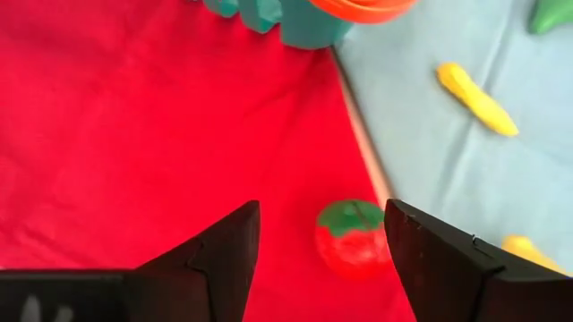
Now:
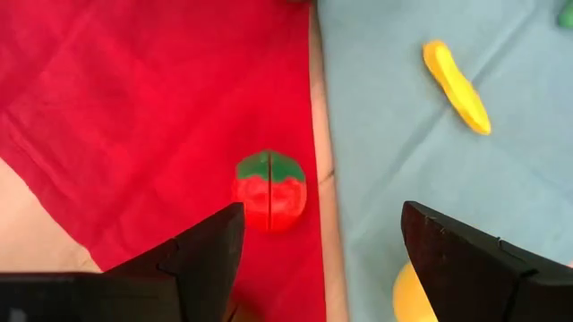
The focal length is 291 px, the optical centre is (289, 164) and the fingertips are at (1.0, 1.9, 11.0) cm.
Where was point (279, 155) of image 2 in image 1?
[356, 202]
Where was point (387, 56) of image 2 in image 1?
[408, 83]
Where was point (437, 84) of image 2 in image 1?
[457, 99]
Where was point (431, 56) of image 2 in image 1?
[448, 77]
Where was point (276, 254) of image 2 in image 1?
[367, 299]
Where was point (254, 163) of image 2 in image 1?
[338, 217]
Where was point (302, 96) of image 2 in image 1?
[348, 136]
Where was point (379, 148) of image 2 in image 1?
[427, 167]
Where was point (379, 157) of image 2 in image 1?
[430, 176]
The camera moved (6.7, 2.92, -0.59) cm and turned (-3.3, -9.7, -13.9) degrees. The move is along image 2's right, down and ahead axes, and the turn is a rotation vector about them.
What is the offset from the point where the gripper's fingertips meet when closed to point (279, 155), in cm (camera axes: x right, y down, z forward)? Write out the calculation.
In image 1: (356, 202)
Lens distortion: small
With the camera's turn undone = (356, 202) rotated by (3.3, 9.7, 13.9) degrees = (399, 208)
Shift in x = 399 - 279 = 120 px
Pixels from centre = 399 - 289 = 110 px
Depth = (focal length × move right - pixels from centre × move ahead) / shift = (291 × 6.7 - 110 × (-0.59)) / 120 = (1949.7 - (-64.9)) / 120 = 2014.6 / 120 = 16.8 cm
Right of the camera = (x - centre x) × depth / focal length = (279 - 289) × 16.8 / 291 = -0.6 cm
Down from the camera = (y - centre y) × depth / focal length = (155 - 164) × 16.8 / 291 = -0.5 cm
From the fingertips = (right, down, depth) - fingertips = (-0.6, -0.5, 16.8) - (1.0, 1.9, 11.0) = (-1.6, -2.4, 5.8) cm
Between the fingers? no
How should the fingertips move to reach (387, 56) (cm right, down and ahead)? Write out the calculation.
In image 1: (408, 83)
Lens distortion: small
With the camera's turn undone = (408, 83) rotated by (3.3, 9.7, 13.9) degrees = (493, 97)
Shift in x = 493 - 387 = 106 px
Pixels from centre = 493 - 289 = 204 px
Depth = (focal length × move right - pixels from centre × move ahead) / shift = (291 × 6.7 - 204 × (-0.59)) / 106 = (1949.7 - (-120.36)) / 106 = 2070.06 / 106 = 19.5 cm
Right of the camera = (x - centre x) × depth / focal length = (387 - 289) × 19.5 / 291 = 6.6 cm
Down from the camera = (y - centre y) × depth / focal length = (56 - 164) × 19.5 / 291 = -7.2 cm
From the fingertips = (right, down, depth) - fingertips = (6.6, -7.2, 19.5) - (1.0, 1.9, 11.0) = (5.6, -9.1, 8.5) cm
Between the fingers? no
